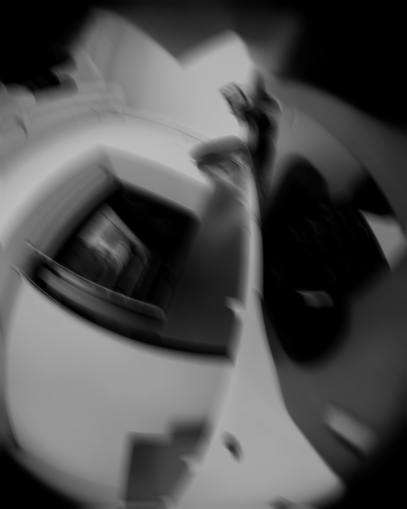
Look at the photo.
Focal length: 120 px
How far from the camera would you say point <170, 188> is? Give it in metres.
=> 0.744 metres
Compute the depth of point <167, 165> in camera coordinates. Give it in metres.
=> 0.655 metres
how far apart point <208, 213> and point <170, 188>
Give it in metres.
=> 0.455 metres
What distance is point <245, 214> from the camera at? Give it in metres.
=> 0.617 metres
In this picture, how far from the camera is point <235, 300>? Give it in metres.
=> 0.388 metres
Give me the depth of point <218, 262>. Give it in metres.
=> 0.414 metres
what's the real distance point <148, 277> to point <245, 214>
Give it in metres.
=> 1.125 metres
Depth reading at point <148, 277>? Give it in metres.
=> 1.245 metres
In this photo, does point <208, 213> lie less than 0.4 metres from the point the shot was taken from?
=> no
